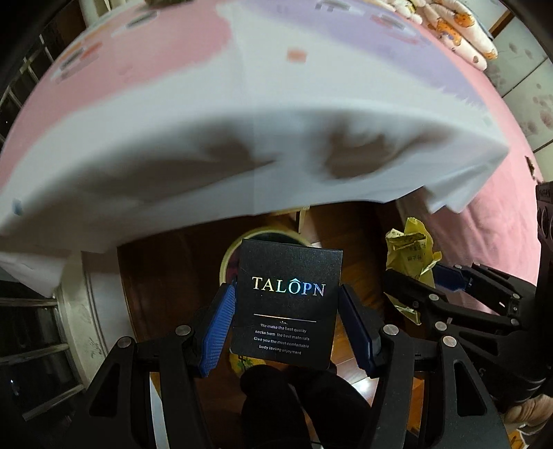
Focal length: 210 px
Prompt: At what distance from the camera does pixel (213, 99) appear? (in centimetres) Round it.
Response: 8

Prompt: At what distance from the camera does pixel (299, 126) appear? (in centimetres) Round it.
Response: 9

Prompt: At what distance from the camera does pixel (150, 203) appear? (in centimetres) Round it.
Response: 12

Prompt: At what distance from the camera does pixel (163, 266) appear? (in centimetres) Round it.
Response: 65

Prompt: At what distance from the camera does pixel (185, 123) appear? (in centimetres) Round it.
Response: 8

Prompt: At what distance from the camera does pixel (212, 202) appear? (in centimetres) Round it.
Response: 15

